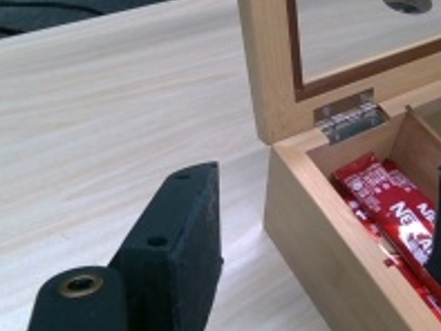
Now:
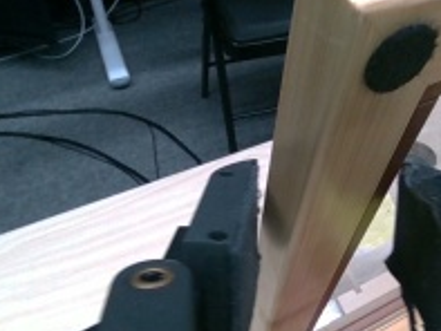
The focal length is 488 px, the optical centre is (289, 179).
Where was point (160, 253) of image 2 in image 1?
[155, 66]
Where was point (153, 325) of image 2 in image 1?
on the gripper
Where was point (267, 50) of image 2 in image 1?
out of view
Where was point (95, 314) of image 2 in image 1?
[90, 114]
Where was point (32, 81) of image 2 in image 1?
out of view
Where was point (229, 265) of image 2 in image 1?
on the gripper
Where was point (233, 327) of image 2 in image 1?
on the gripper
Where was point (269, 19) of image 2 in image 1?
out of view
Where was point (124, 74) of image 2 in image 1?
out of view
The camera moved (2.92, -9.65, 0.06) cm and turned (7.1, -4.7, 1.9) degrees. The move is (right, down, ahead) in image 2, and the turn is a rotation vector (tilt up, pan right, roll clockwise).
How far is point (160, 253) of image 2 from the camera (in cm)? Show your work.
Match in image 1: (155, 66)
Lens distortion: small
With the camera's turn undone = (155, 66) rotated by (-7.1, 4.7, -1.9) degrees = (197, 133)
Parallax in y = 133 - 253 = -120 px
Pixels from centre = 133 - 179 = -46 px
Depth = (focal length * move down - pixels from centre * move ahead) / parallax = (488 * (-9.65) - (-46) * 0.06) / (-120) = (-4709.2 - (-2.76)) / (-120) = -4706.44 / (-120) = 39.2 cm
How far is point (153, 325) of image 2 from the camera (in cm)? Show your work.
Match in image 1: it moves with the camera, so can't triangulate
Depth ≈ 6.0 cm
